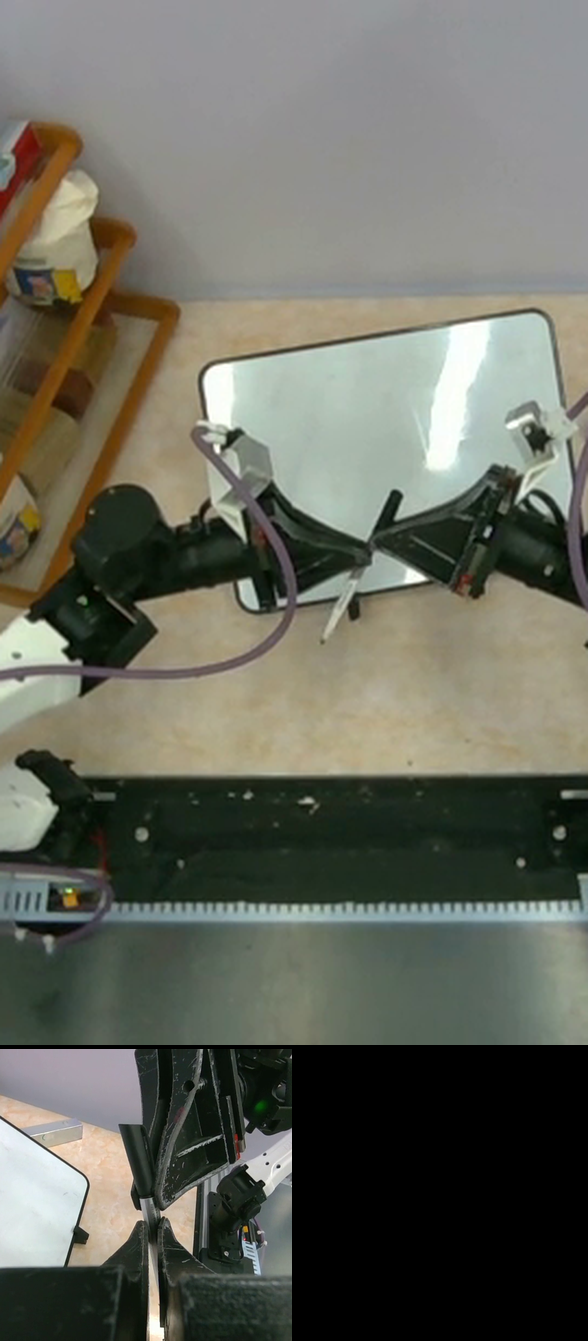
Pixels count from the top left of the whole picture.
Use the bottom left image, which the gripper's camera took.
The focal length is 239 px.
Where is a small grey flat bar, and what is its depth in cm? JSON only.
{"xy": [53, 1131], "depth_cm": 57.5}
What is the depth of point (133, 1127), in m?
0.13
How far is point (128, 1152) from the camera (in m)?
0.13
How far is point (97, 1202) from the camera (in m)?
0.51
